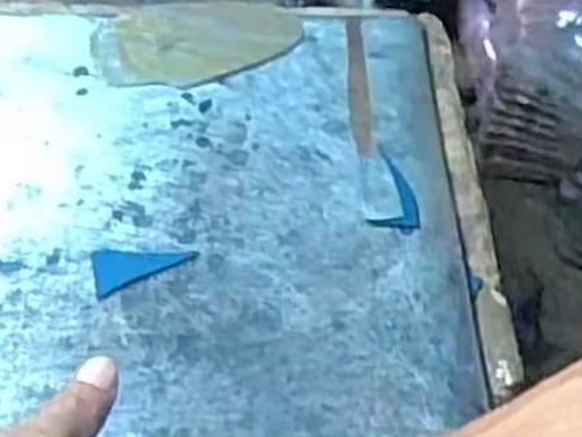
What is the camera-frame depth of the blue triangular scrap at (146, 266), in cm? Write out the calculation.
Edge pixels: (96, 296), (196, 252)
Real size across the line of sight ≈ 5.9 cm
Apparent size = sqrt((196 - 96)^2 + (296 - 252)^2) = 109 px
Focal length ≈ 990 px
Depth = focal length * real size / apparent size = 990 * 5.9 / 109 = 53.6 cm
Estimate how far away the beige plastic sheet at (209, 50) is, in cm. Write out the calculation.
Edge pixels: (90, 48), (301, 39)
Real size across the line of sight ≈ 14.7 cm
Apparent size = sqrt((301 - 90)^2 + (48 - 39)^2) = 211 px
Depth = focal length * real size / apparent size = 990 * 14.7 / 211 = 69.0 cm
